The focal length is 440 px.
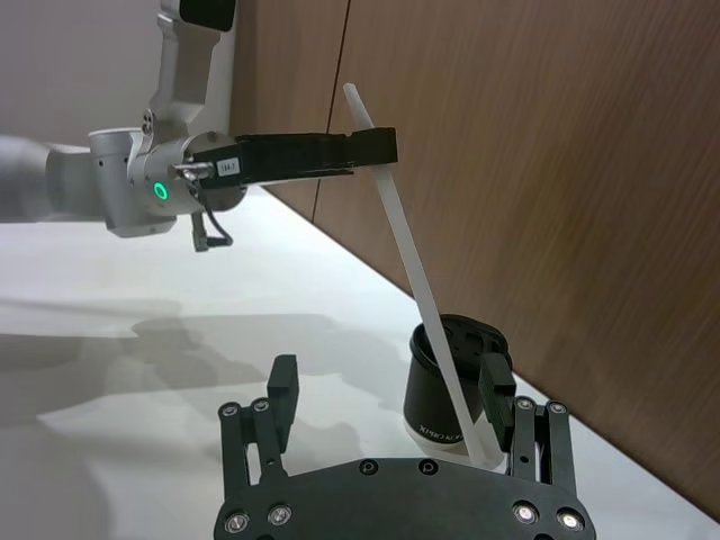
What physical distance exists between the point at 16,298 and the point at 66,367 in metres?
0.141

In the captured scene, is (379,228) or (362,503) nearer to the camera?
(362,503)

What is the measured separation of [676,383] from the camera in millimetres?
404

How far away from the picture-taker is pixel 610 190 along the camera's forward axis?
16.45 inches

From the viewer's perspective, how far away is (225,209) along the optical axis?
318 millimetres

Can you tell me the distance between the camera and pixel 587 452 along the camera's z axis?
0.440 m

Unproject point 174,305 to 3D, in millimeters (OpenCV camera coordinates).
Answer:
(-221, 42, 521)

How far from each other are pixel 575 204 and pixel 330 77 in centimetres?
44.5

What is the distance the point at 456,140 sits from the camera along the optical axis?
0.542 metres

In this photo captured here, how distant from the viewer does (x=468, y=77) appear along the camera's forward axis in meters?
0.514

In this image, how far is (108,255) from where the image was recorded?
23.14 inches

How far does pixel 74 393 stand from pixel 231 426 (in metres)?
0.326

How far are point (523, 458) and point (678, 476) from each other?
1.318ft

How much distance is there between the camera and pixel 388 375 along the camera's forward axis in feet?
1.588

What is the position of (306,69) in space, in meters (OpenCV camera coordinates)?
(-0.094, -0.342, 0.748)

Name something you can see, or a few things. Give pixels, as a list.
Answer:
- cup (444, 394)
- straw (411, 271)

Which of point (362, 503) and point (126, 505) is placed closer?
point (362, 503)

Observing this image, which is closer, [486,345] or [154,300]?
[486,345]
